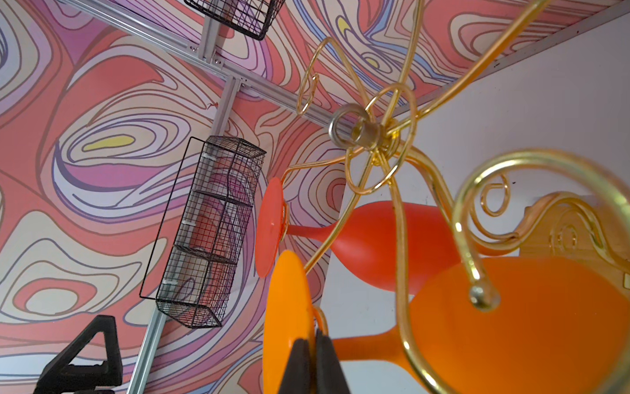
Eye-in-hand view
Give the depth of point (147, 150) relative to the camera. -> The z-distance from the camera to point (147, 150) is 0.685 m.
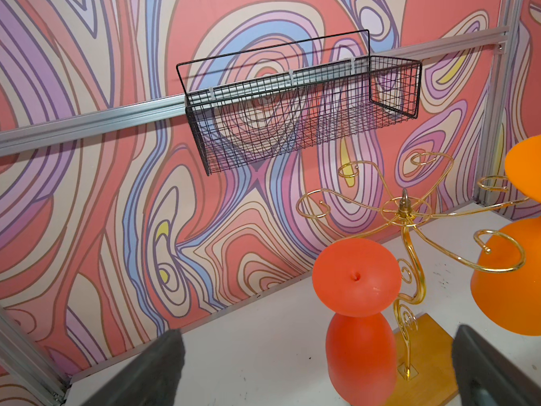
Give the depth of point (385, 8) relative to the camera. -> The z-distance from the camera to point (385, 8) is 0.536 m.
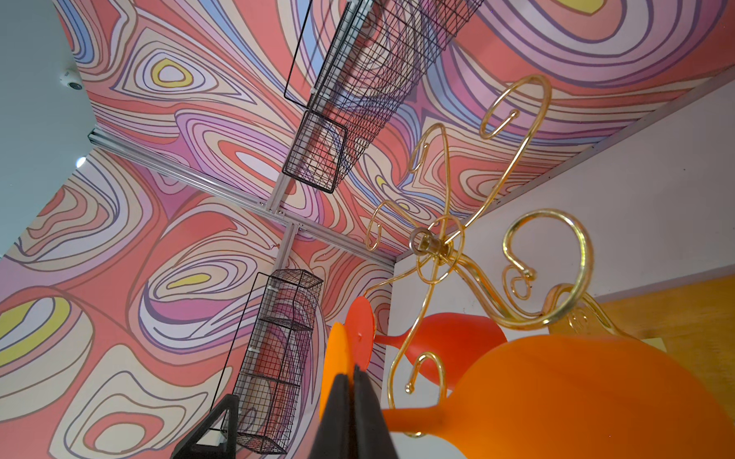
Give the depth of point (471, 76) relative to the camera. -> The z-distance from the camera to point (471, 76) is 0.473 m.
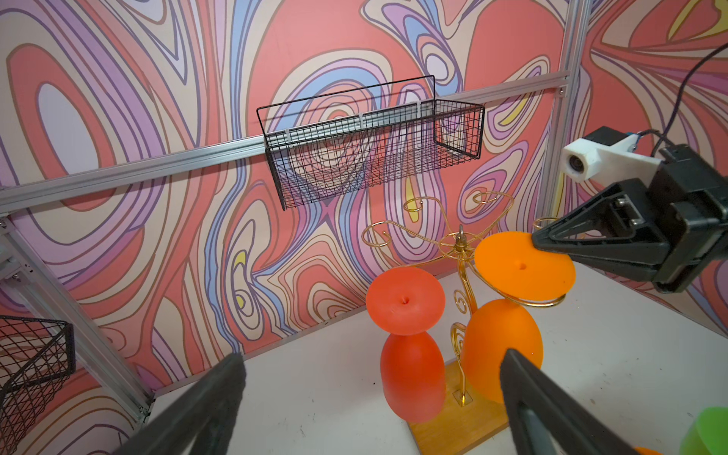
Give the depth of point (542, 280) relative to the camera. -> The z-distance from the camera to point (542, 280) is 0.219 m.
